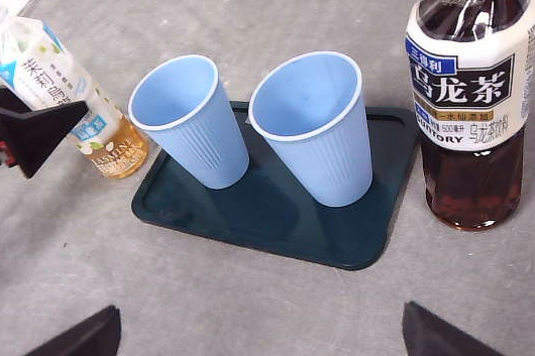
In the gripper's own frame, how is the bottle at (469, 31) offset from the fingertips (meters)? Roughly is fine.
The gripper should go 0.09 m to the right, 0.07 m up and 0.12 m forward.
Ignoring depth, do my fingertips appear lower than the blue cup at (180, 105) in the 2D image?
Yes.
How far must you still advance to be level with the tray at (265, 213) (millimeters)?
Something like 280 mm.
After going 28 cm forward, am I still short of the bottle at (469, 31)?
No
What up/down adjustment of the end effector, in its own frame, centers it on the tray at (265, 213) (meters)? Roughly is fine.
In the tool frame, the vertical correction needed to align with the tray at (265, 213) is 0.08 m down.
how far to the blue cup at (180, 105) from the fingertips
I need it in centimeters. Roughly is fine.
33 cm away.
